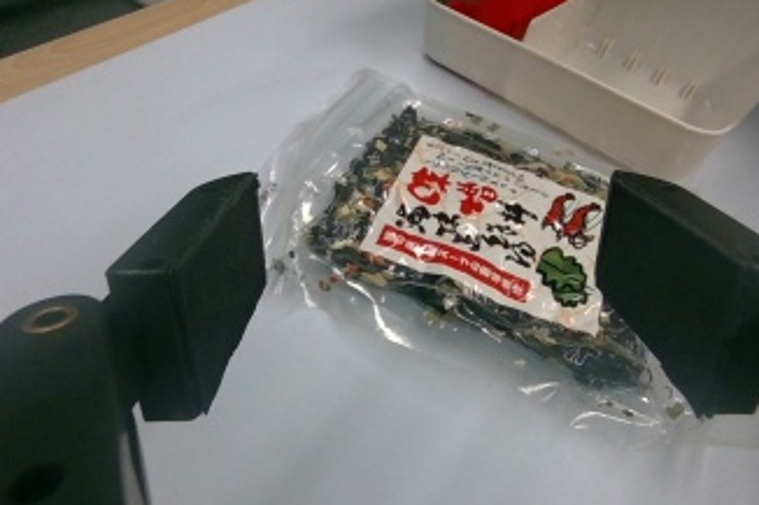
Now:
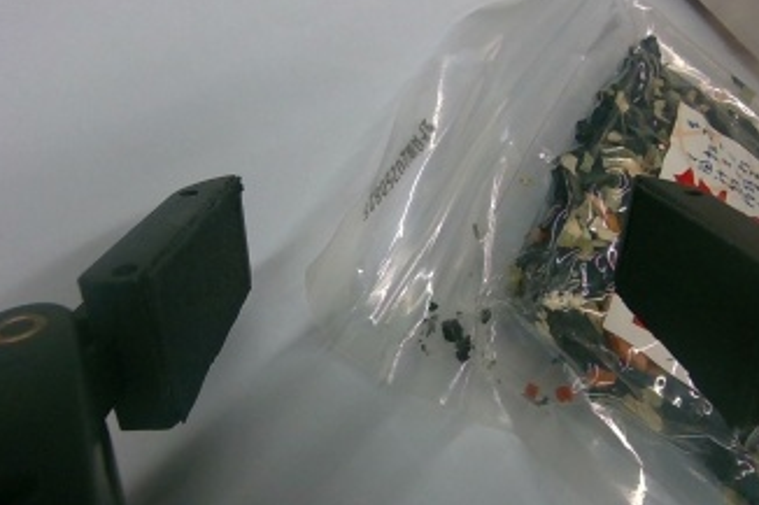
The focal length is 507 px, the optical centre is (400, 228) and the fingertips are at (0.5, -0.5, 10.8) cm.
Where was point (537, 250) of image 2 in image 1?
[321, 223]
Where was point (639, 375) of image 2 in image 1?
[378, 267]
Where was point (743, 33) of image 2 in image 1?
[488, 84]
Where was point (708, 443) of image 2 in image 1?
[411, 286]
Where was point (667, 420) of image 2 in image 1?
[390, 281]
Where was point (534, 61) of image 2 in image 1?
[329, 138]
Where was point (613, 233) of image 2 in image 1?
[369, 208]
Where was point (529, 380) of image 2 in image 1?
[319, 279]
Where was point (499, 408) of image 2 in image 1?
[309, 298]
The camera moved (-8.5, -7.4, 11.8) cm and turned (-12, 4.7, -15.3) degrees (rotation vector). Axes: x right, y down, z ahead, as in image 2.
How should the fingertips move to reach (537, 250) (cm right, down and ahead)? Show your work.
In image 1: (321, 223)
Lens distortion: small
With the camera's turn undone = (321, 223) rotated by (12, -4.7, 15.3) degrees = (294, 88)
Parallax in x = 294 - 537 = -243 px
Pixels from centre = 294 - 400 = -106 px
Depth = (focal length × move right - pixels from centre × move ahead) / parallax = (507 × (-8.5) - (-106) × 11.8) / (-243) = (-4309.5 - (-1250.8)) / (-243) = -3058.7 / (-243) = 12.6 cm
Right of the camera = (x - centre x) × depth / focal length = (537 - 400) × 12.6 / 507 = 3.4 cm
Down from the camera = (y - centre y) × depth / focal length = (250 - 228) × 12.6 / 507 = 0.5 cm
From the fingertips = (right, down, depth) - fingertips = (3.4, 0.5, 12.6) - (0.5, -0.5, 10.8) = (2.9, 1.0, 1.8) cm
Would the fingertips close on that exact spot? maybe
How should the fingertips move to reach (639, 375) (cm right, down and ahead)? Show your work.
In image 1: (378, 267)
Lens distortion: small
With the camera's turn undone = (378, 267) rotated by (12, -4.7, 15.3) degrees = (341, 148)
Parallax in x = 341 - 639 = -298 px
Pixels from centre = 341 - 400 = -59 px
Depth = (focal length × move right - pixels from centre × move ahead) / parallax = (507 × (-8.5) - (-59) × 11.8) / (-298) = (-4309.5 - (-696.2)) / (-298) = -3613.3 / (-298) = 12.1 cm
Right of the camera = (x - centre x) × depth / focal length = (639 - 400) × 12.1 / 507 = 5.7 cm
Down from the camera = (y - centre y) × depth / focal length = (375 - 228) × 12.1 / 507 = 3.5 cm
From the fingertips = (right, down, depth) - fingertips = (5.7, 3.5, 12.1) - (0.5, -0.5, 10.8) = (5.2, 4.0, 1.3) cm
Would the fingertips close on that exact spot? no
